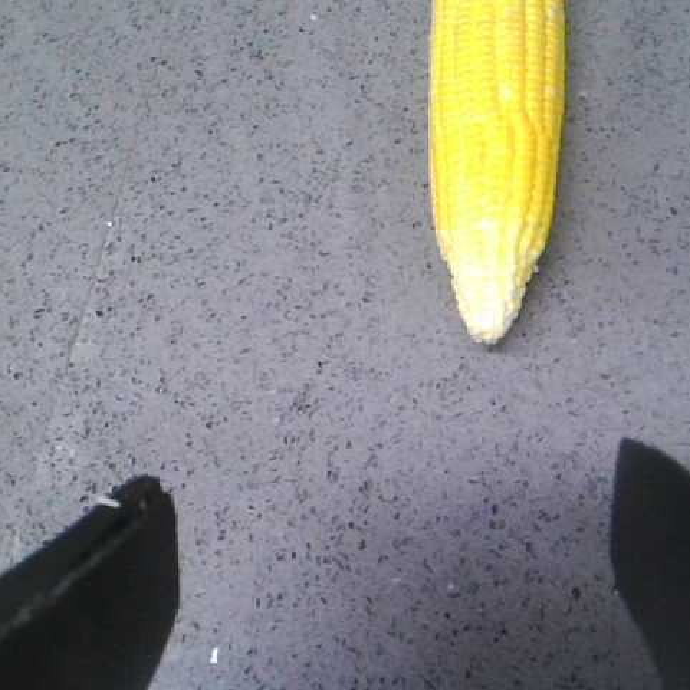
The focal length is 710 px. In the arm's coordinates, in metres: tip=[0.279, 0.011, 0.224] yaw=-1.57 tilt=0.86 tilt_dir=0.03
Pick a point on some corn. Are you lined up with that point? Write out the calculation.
Corn: at (496, 49)
Spot straight below the gripper: (418, 609)
Gap right in the image ≈ 0.035 m
Gap up in the image ≈ 0.176 m
Image right, in the arm's axes = (cos(yaw), sin(yaw)) = (cos(-1.57), sin(-1.57)) = (0.001, -1.000)
Image up, in the arm's axes = (-sin(yaw), cos(yaw)) = (1.000, 0.001)
Move = gap right × image right + gap up × image up = 0.035 × (0.001, -1.000) + 0.176 × (1.000, 0.001) = (0.176, -0.035) m
New position = tip + move = (0.279, 0.011) + (0.176, -0.035) = (0.455, -0.024) m
Distance to move = √(0.176² + (-0.035)²) = 0.179 m
Lined up (within 0.02 m)? 0.179 ≥ 0.02, so no
